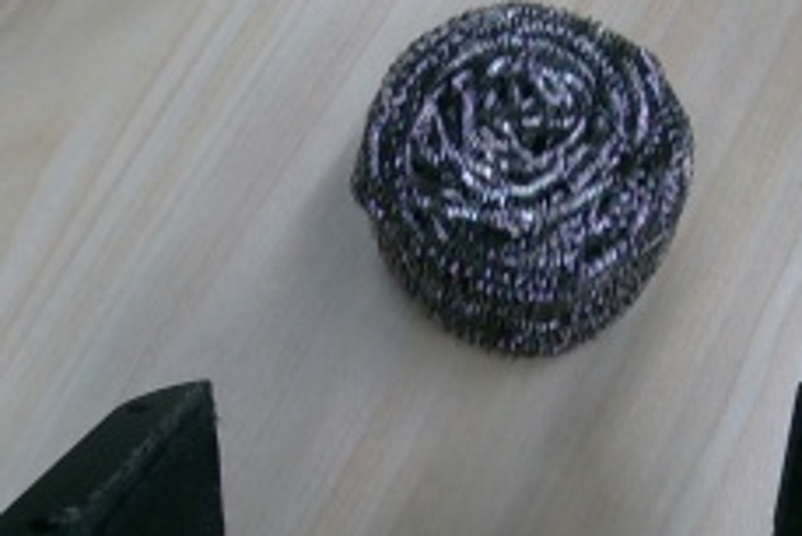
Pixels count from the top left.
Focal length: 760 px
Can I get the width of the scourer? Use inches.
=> Approximately 2.2 in
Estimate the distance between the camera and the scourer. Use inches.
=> Approximately 4.8 in
